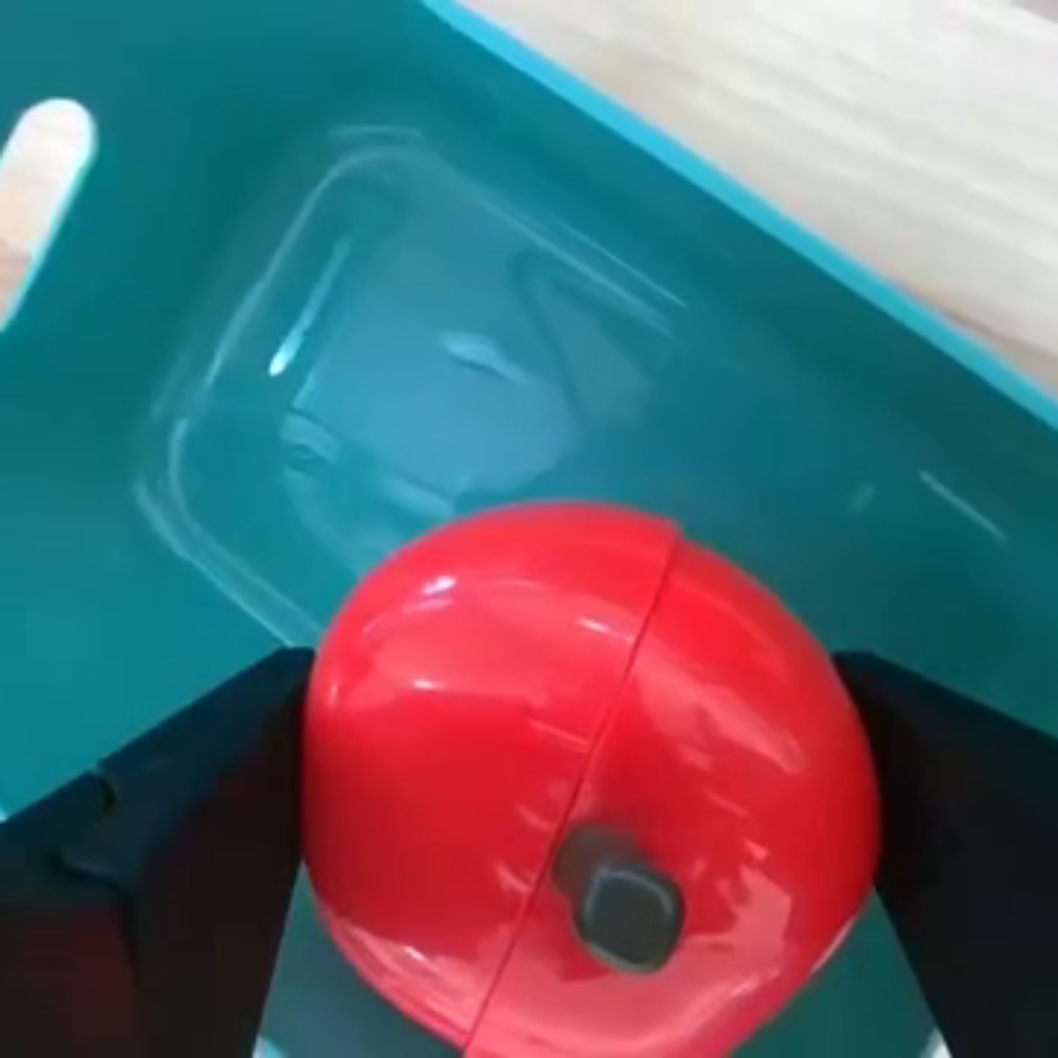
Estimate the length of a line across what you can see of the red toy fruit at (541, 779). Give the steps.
True size ≈ 5.0 cm
Opposite edges: (306, 783), (870, 775)
Size in the image = √((870 − 306)² + (783 − 775)²) = 564 px
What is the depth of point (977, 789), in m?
0.079
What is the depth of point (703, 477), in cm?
13.5
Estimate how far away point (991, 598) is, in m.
0.129
